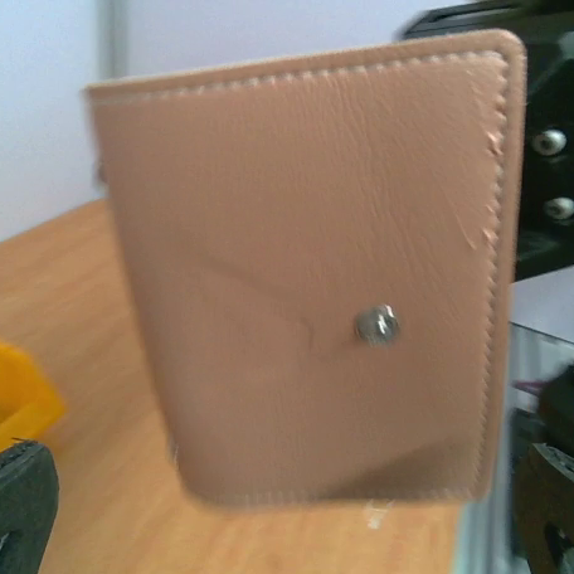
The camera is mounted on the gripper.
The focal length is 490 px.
Give the horizontal offset in the image from the fingertips to the card holder at (x=315, y=208). Use inches.
right by 0.2 in
Looking through the gripper camera, what's the vertical distance between the gripper's aim line and the card holder at (x=315, y=208) (inches)?
up by 1.9 in
Quick one: depth of the card holder at (x=315, y=208) (inches)?
3.6 in
